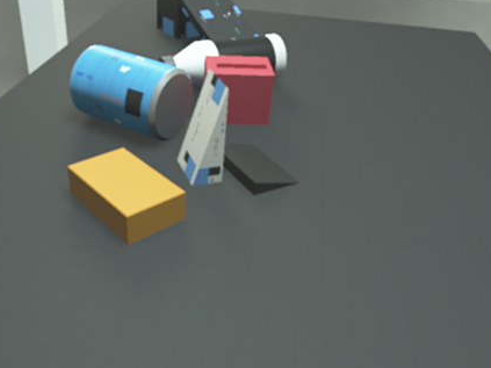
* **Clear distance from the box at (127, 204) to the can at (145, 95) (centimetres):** 4.7 cm
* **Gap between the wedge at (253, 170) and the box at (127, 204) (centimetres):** 7.2 cm
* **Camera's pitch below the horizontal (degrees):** 32°
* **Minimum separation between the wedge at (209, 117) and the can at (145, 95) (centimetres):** 3.0 cm
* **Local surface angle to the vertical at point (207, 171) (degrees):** 0°
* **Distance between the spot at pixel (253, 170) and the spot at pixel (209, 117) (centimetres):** 6.5 cm
